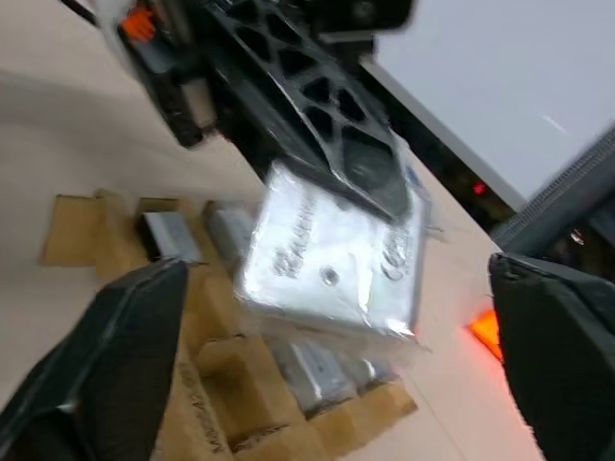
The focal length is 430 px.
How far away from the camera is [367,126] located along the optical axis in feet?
0.35

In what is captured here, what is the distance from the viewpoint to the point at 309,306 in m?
0.10

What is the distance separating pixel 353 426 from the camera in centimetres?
22.4

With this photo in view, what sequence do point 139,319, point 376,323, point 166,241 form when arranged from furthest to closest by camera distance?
point 166,241
point 376,323
point 139,319

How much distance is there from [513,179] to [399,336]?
2.700 ft

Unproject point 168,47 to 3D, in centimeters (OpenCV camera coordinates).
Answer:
(-3.8, -5.0, 11.7)

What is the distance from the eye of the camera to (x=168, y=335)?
0.09 metres

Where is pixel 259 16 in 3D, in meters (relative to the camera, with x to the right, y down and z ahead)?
(-0.013, -0.059, 0.118)

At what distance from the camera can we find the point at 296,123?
4.14 inches

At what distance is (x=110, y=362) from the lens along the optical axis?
62 millimetres

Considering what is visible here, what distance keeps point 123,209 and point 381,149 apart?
177mm

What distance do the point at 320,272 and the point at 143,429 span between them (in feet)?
0.16

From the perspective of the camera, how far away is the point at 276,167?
10.6cm

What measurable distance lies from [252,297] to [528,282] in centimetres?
5.7

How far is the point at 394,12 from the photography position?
148 mm

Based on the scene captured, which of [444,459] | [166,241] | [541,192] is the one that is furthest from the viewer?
[541,192]

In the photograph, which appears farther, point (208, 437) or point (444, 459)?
point (444, 459)

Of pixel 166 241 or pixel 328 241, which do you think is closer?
pixel 328 241

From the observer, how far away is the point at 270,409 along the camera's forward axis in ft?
0.67

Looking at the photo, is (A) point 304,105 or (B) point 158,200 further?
(B) point 158,200

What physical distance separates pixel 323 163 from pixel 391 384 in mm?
189

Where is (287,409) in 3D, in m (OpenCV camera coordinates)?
(-0.010, 0.090, 0.210)

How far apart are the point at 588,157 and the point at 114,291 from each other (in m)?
0.88
